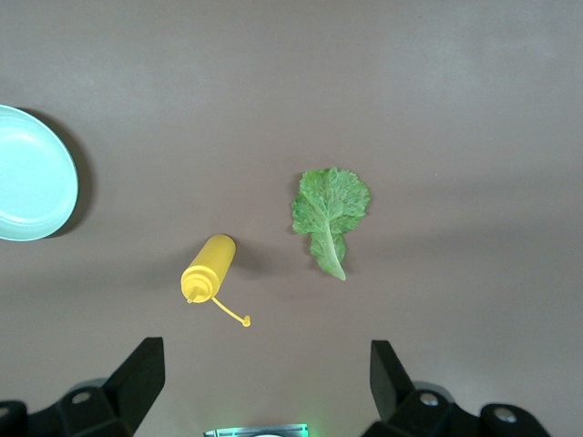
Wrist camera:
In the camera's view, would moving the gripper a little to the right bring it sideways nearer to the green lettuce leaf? Yes
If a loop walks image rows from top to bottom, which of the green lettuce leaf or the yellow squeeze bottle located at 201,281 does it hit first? The green lettuce leaf
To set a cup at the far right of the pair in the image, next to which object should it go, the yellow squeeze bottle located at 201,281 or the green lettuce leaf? The green lettuce leaf
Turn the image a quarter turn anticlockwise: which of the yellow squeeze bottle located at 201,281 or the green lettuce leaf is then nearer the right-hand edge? The yellow squeeze bottle
